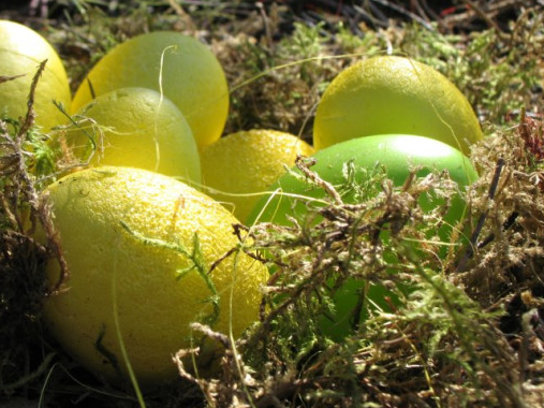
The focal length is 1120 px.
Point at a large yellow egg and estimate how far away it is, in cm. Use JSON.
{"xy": [144, 272], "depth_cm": 24.4}
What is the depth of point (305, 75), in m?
0.334
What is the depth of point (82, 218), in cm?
24.9
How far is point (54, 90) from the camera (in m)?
0.291
